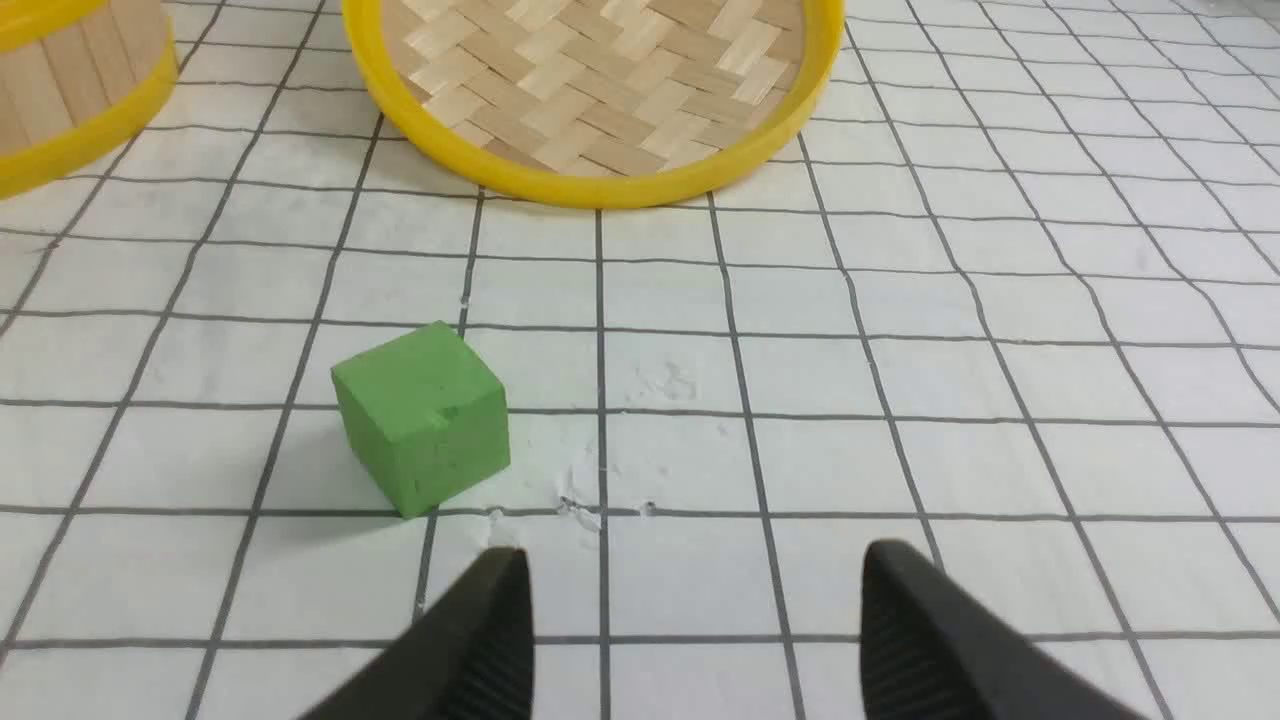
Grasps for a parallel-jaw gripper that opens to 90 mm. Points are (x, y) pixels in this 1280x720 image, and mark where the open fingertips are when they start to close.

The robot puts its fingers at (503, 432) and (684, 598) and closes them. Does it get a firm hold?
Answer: No

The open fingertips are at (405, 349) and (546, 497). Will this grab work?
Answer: Yes

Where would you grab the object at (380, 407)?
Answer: [[334, 487], [509, 397]]

